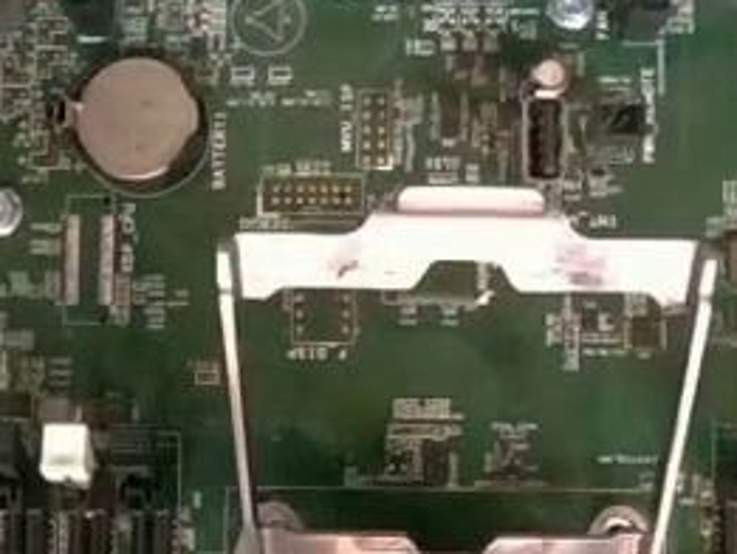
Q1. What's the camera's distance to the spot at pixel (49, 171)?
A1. Around 19.1 cm

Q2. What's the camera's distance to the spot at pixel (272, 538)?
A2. Around 17.6 cm

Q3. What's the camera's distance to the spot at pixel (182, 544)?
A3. Around 17.8 cm

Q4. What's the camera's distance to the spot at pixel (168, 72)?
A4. Around 18.6 cm

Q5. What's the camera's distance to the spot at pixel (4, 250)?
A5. Around 18.8 cm

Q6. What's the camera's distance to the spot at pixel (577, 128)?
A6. Around 18.8 cm

